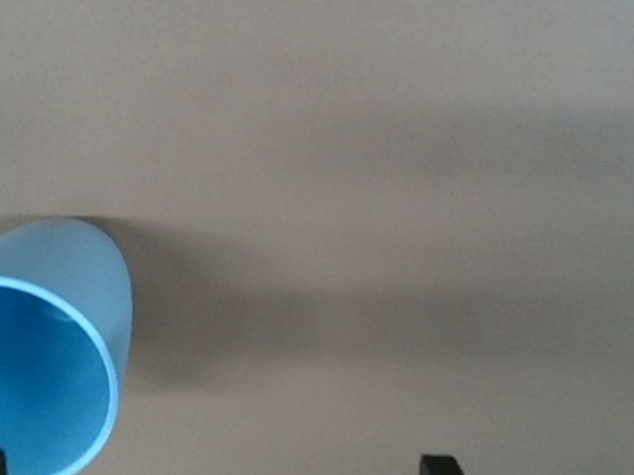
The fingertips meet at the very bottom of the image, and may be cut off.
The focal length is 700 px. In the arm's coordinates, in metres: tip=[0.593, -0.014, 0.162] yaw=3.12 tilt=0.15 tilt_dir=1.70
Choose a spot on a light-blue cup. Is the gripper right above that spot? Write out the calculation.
Light-blue cup: pixel (4, 356)
Going straight down, the gripper lands at: (230, 252)
Offset right in the picture ~ -0.095 m
Offset up in the picture ~ -0.033 m
Picture right, in the arm's axes = (cos(yaw), sin(yaw)) = (cos(3.12), sin(3.12)) = (-1.000, 0.022)
Picture up, in the arm's axes = (-sin(yaw), cos(yaw)) = (-0.022, -1.000)
Move = offset right * picture right + offset up * picture up = -0.095 * (-1.000, 0.022) + (-0.033) * (-0.022, -1.000) = (0.096, 0.031) m
New position = tip + move = (0.593, -0.014) + (0.096, 0.031) = (0.689, 0.017) m
Length of the move = sqrt(0.096**2 + 0.031**2) = 0.101 m
Lined up (within 0.02 m)? 0.101 >= 0.02, so no
